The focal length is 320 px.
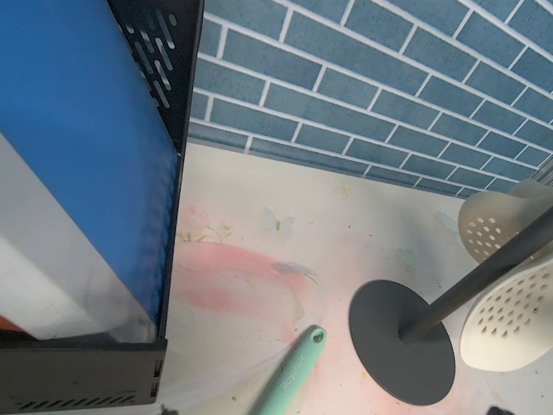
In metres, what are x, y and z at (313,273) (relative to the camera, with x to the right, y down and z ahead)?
(0.043, 0.072, 0.364)

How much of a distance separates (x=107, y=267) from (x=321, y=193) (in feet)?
1.00

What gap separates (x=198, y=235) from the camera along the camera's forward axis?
350 millimetres

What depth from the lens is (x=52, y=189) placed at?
175mm

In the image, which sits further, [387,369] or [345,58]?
[345,58]

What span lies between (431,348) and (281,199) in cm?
25.0

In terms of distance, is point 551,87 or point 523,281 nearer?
point 523,281

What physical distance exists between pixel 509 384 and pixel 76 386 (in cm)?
44.2

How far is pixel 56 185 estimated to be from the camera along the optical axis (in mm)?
179

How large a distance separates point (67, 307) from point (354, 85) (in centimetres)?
39.8

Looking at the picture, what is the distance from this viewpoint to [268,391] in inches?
10.61

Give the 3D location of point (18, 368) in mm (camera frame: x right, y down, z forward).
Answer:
(-125, 75, 178)

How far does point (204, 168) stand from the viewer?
0.41m

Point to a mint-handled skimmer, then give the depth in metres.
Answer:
[294,374], 0.273 metres

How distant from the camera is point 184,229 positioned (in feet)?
1.15

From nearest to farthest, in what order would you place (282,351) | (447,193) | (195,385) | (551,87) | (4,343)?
1. (4,343)
2. (195,385)
3. (282,351)
4. (551,87)
5. (447,193)

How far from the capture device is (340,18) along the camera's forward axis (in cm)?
38.5

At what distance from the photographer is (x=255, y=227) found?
0.38m
